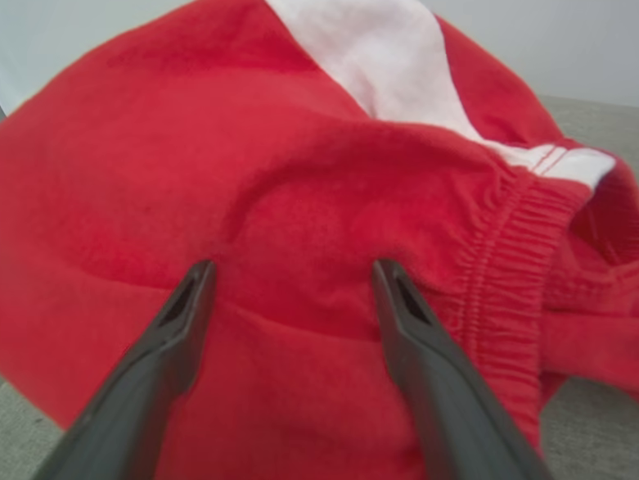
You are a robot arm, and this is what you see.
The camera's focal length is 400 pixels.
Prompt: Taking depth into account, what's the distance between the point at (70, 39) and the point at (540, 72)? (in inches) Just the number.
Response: 21.5

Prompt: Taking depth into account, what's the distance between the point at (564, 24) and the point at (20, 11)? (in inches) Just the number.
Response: 24.5

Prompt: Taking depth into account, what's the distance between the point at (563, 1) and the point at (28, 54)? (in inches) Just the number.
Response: 25.0

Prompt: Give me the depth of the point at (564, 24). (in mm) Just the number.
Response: 361

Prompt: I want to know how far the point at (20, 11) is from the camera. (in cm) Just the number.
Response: 46.4

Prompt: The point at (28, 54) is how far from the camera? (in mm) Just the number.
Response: 502

